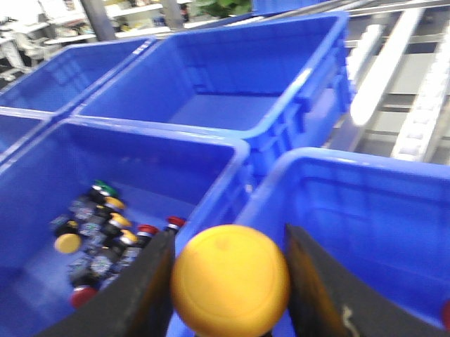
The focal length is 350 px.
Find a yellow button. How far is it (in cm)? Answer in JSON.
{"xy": [67, 243], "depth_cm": 59.4}
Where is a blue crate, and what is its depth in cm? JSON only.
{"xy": [166, 173], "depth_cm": 55.4}
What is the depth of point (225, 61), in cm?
77.0
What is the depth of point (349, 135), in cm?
57.0
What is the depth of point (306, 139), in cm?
51.7
